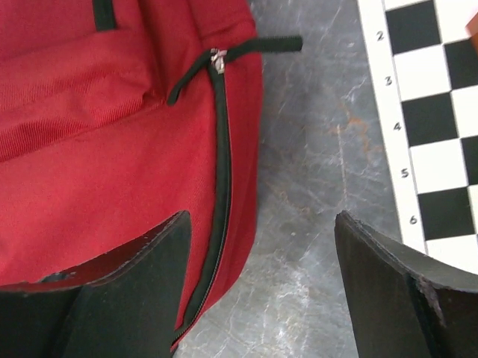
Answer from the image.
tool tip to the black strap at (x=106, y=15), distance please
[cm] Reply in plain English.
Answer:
Straight-line range from the fingertips to the black strap at (x=106, y=15): 14.6 cm.
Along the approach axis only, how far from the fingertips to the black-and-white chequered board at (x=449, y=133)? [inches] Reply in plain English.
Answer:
The remaining forward travel before the fingers are even with the black-and-white chequered board at (x=449, y=133) is 4.0 in.
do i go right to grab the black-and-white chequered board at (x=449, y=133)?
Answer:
Yes.
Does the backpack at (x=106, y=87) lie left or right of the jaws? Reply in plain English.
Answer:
Measured against the claw, the backpack at (x=106, y=87) lies left.
